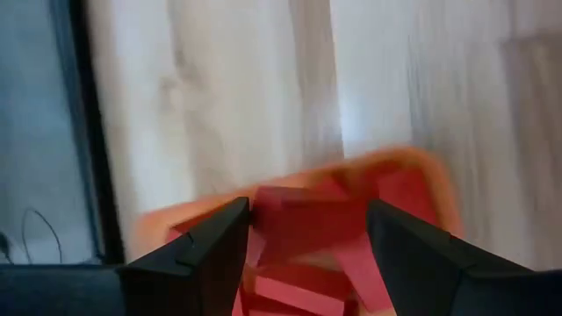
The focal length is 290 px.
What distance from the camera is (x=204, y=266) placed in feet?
0.197

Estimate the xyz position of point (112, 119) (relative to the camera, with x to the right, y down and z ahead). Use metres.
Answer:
(-0.158, -0.038, 0.262)

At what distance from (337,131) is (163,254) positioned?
0.149m

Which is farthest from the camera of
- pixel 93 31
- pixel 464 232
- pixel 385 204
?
pixel 93 31

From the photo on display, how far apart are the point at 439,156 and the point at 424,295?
125 millimetres

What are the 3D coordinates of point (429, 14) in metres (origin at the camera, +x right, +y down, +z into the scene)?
(0.085, -0.085, 0.164)

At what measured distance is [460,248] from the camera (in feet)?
0.214

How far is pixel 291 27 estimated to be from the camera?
0.193 meters

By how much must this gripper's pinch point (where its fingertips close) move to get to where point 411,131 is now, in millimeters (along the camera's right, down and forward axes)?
(69, -37, 66)

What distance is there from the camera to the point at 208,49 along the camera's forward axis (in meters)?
0.218

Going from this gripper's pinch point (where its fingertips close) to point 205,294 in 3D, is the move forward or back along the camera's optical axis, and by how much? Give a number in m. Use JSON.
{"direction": "back", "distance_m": 0.048}

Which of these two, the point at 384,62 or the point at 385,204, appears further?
the point at 384,62

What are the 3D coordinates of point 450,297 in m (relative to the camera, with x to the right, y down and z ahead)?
(0.036, 0.029, 0.060)

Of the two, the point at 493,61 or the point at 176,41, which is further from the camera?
the point at 176,41

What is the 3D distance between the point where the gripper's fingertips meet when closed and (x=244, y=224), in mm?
29

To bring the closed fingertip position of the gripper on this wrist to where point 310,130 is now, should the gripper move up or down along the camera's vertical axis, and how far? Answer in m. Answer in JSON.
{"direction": "up", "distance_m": 0.040}

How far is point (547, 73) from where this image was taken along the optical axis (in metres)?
0.149

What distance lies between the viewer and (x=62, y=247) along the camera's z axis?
0.286 metres

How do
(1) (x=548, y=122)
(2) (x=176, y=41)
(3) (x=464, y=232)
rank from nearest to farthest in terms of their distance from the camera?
(1) (x=548, y=122)
(3) (x=464, y=232)
(2) (x=176, y=41)

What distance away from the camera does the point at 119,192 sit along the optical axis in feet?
0.889

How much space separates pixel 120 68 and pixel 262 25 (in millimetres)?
139

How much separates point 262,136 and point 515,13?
0.539 ft

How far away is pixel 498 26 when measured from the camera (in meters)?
0.154

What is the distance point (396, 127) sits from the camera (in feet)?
0.586

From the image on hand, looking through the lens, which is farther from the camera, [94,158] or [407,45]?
[94,158]

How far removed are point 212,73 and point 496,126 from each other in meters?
0.192

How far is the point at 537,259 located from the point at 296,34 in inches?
7.89
